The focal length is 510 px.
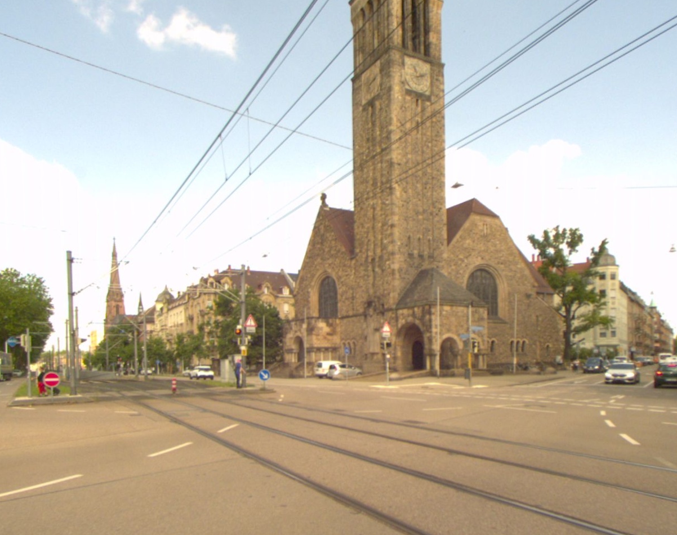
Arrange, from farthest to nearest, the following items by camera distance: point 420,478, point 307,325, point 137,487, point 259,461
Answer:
point 307,325 > point 259,461 > point 420,478 > point 137,487

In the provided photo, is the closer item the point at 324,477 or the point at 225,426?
the point at 324,477

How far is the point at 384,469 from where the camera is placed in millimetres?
7984

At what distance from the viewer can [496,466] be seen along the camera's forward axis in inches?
319

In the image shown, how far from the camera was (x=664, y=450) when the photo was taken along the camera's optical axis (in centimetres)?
986

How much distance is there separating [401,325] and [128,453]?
42.0 meters

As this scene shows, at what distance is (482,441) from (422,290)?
39302mm

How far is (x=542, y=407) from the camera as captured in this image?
782 inches

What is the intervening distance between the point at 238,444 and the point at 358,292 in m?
47.2

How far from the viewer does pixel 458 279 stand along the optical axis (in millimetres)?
58275

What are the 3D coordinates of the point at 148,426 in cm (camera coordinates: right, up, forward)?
(-511, -423, 1307)

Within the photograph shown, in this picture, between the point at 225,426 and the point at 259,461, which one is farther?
the point at 225,426

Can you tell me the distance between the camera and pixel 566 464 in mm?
8417

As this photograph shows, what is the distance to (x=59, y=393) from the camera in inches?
1014

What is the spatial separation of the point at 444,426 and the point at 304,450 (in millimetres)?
5659

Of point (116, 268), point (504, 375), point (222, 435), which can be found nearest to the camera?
point (222, 435)

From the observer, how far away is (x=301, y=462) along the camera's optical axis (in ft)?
26.3

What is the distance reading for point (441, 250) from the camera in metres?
55.2

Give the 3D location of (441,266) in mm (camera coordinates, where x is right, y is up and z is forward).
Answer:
(10590, -87, 54986)

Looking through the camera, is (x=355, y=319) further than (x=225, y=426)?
Yes

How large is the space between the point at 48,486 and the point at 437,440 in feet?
25.4

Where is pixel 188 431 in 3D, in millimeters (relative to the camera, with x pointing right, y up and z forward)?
(-3644, -3941, 11804)

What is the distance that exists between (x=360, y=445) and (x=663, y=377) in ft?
84.6
